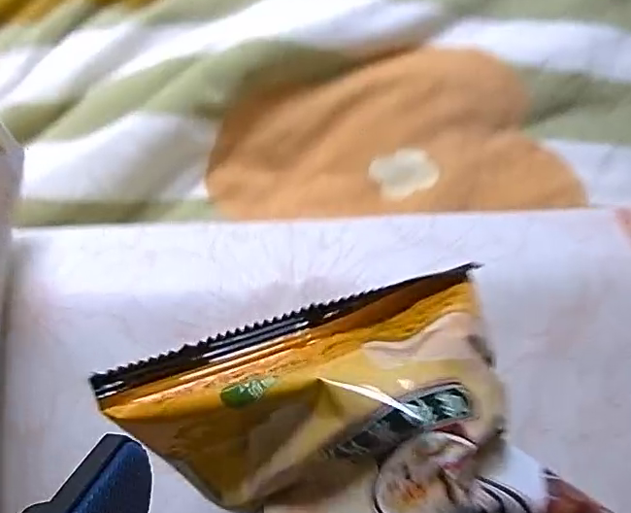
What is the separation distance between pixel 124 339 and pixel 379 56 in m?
0.362

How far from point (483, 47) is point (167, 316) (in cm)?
41.5

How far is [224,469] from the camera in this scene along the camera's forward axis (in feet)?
0.446

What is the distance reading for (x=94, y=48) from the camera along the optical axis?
0.471 metres

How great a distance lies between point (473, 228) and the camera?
236 mm

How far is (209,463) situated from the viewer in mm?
135

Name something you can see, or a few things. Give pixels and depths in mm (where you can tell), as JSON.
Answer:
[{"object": "glossy orange foil pkt", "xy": [308, 389]}, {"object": "quilted blanket", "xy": [308, 0], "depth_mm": 509}]

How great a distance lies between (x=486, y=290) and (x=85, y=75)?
0.388 meters

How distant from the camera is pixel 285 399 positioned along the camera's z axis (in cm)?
13.0

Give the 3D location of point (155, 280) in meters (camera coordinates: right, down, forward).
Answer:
(-0.059, 0.008, 0.215)

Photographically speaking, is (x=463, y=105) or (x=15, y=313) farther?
(x=463, y=105)

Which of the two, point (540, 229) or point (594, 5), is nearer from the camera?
point (540, 229)

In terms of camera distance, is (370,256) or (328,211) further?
(328,211)

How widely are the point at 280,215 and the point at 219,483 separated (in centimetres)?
29.1

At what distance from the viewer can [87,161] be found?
1.377 ft

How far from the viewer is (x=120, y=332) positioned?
0.204m

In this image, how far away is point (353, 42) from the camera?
48.7cm

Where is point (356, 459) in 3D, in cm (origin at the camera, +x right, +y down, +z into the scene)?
(0.9, 4.6, 13.0)
